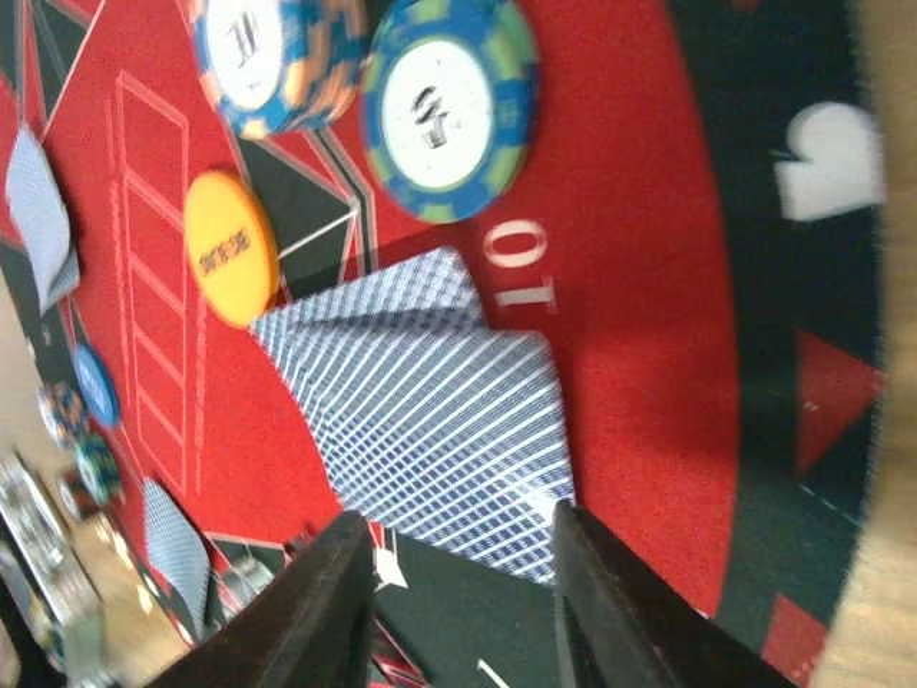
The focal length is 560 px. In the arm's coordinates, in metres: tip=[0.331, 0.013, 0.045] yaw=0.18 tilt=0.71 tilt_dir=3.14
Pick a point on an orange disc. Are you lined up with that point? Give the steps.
Orange disc: pixel (229, 248)
Going straight down, the gripper lands at: (556, 465)
Offset right in the image ≈ -0.114 m
Offset up in the image ≈ 0.034 m
Image right, in the arm's axes = (cos(yaw), sin(yaw)) = (cos(0.18), sin(0.18)) = (0.984, 0.179)
Image up, in the arm's axes = (-sin(yaw), cos(yaw)) = (-0.179, 0.984)
Move = offset right · image right + offset up · image up = -0.114 · (0.984, 0.179) + 0.034 · (-0.179, 0.984) = (-0.118, 0.013) m
New position = tip + move = (0.331, 0.013) + (-0.118, 0.013) = (0.213, 0.026) m
Distance to move = √((-0.118)² + 0.013²) = 0.119 m
Lined up (within 0.02 m)? 0.119 ≥ 0.02, so no
